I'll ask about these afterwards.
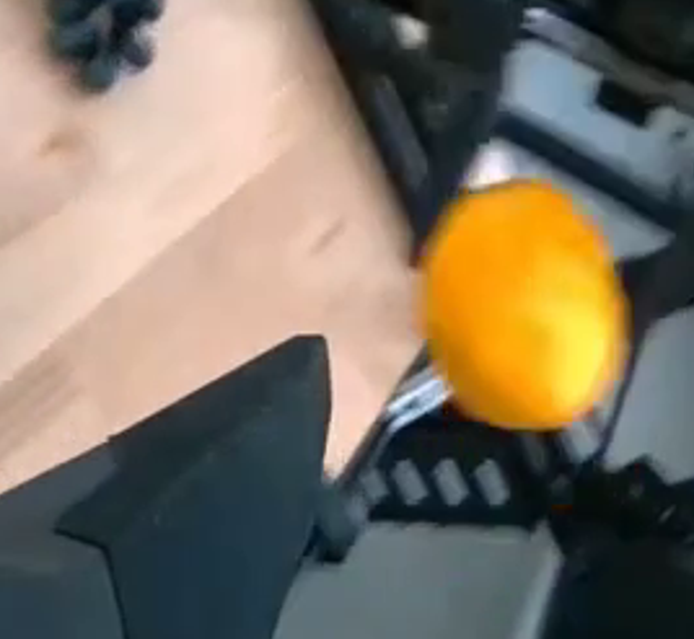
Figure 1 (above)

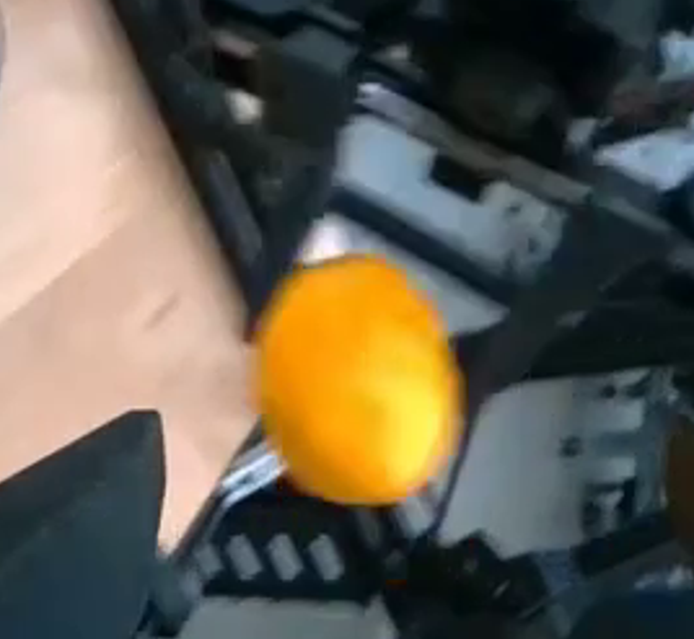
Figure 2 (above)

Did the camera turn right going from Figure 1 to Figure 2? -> yes
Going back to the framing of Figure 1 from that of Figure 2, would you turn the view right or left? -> left
